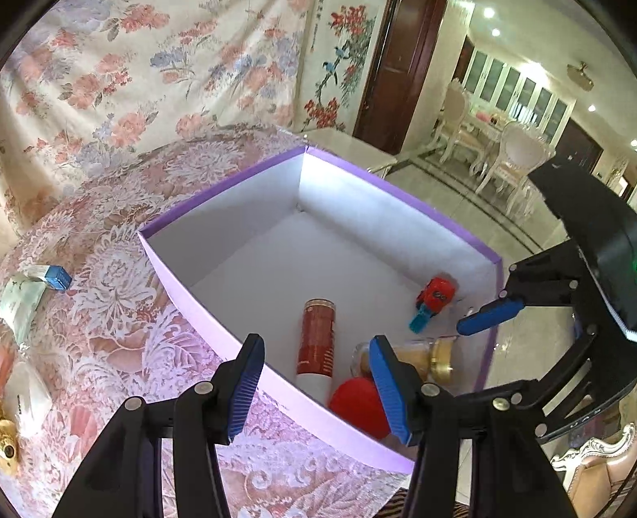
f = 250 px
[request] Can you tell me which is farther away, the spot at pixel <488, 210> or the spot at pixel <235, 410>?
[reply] The spot at pixel <488, 210>
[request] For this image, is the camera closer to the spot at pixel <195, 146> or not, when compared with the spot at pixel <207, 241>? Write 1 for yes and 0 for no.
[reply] 0
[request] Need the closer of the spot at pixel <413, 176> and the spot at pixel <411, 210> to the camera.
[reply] The spot at pixel <411, 210>
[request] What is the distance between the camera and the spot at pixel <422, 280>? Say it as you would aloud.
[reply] Thirty-four centimetres
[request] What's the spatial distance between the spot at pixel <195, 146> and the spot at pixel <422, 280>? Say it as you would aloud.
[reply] Fifty-nine centimetres
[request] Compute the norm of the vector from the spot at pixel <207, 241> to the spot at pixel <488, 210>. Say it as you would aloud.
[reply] Two hundred eighty-six centimetres
